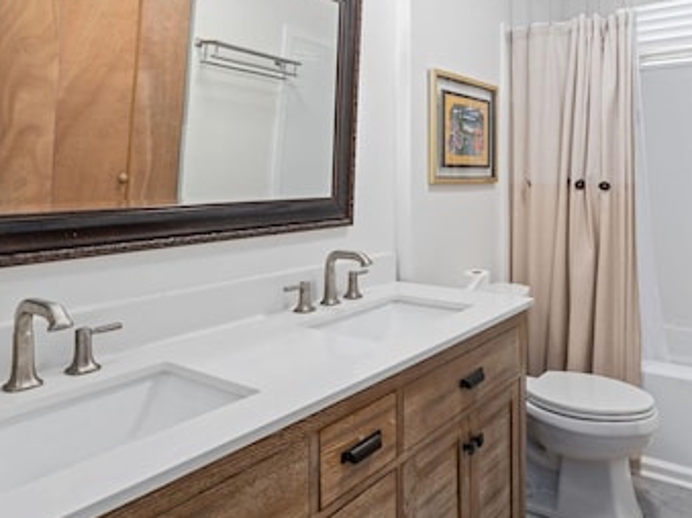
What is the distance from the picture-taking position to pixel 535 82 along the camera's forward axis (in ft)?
8.16

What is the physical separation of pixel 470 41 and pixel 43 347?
1885 mm

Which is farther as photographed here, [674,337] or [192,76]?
[674,337]

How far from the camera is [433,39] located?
2.12 meters

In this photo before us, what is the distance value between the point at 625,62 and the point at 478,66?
633 mm

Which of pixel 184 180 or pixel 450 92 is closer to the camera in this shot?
pixel 184 180

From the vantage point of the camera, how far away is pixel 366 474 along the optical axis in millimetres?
1206

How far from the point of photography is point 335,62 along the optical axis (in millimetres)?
1781

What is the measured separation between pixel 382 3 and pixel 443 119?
50 centimetres

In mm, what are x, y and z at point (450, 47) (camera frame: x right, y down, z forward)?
(428, -863, 2218)

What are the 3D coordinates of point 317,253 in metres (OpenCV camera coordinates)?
(-0.07, -0.02, 1.83)

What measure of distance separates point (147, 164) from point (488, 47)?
5.56 ft

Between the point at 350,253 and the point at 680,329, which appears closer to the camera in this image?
the point at 350,253

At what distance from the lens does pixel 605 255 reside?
233 centimetres

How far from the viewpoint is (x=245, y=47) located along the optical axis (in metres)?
1.55

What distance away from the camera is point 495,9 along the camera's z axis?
247cm

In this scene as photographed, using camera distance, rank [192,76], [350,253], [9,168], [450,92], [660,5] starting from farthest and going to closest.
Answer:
1. [660,5]
2. [450,92]
3. [350,253]
4. [192,76]
5. [9,168]

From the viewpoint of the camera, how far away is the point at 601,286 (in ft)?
7.73

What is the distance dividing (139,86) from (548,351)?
2.03 m

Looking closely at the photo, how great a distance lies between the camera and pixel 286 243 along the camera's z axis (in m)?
1.73

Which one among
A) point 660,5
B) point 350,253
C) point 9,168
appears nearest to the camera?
point 9,168

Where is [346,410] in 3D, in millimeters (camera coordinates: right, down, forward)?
(12, 282, 1142)

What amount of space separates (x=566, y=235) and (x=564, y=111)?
0.57 meters
